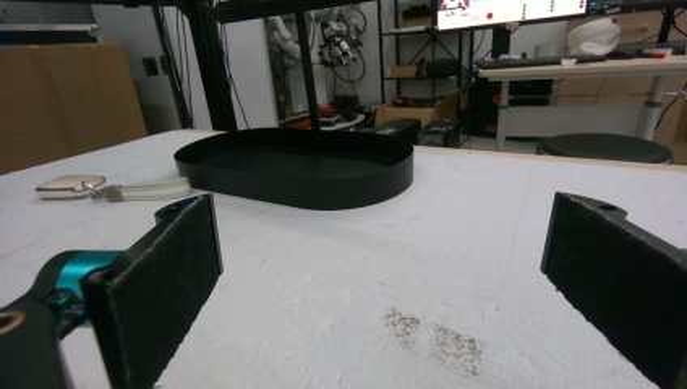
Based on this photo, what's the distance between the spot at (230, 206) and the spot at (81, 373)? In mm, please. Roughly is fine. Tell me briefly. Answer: Somewhere around 185 millimetres.
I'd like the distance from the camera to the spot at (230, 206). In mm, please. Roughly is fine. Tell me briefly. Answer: 336 millimetres, roughly.
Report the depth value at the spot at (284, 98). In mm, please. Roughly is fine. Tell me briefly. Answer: About 2854 millimetres from the camera.
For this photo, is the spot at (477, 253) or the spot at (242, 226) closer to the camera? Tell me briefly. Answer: Looks like the spot at (477, 253).
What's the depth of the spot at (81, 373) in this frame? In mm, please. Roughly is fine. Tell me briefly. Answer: 168 millimetres or so.
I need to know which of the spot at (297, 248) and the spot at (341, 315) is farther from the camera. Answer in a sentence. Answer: The spot at (297, 248) is the more distant one.
